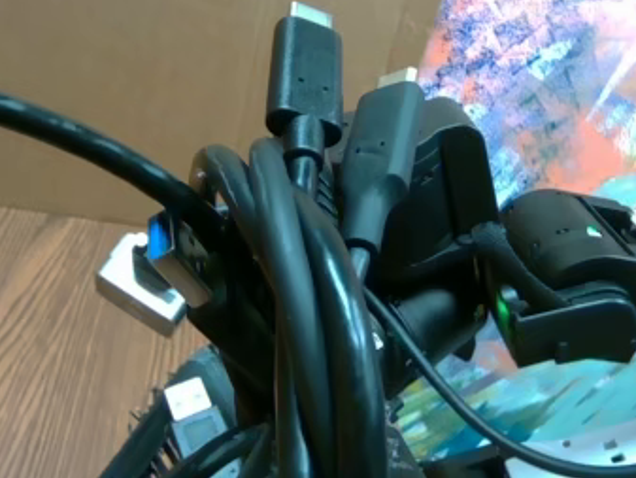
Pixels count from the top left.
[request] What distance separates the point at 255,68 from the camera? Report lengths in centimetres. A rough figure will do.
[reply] Somewhere near 77 cm.
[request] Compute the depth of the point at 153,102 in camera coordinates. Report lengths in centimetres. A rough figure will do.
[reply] It's roughly 78 cm from the lens.
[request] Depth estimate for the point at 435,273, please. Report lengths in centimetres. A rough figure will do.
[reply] Approximately 28 cm.
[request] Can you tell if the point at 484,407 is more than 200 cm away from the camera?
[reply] No
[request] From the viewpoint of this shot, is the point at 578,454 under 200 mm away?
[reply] No
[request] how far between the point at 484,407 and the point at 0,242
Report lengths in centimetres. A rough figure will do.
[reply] roughly 88 cm
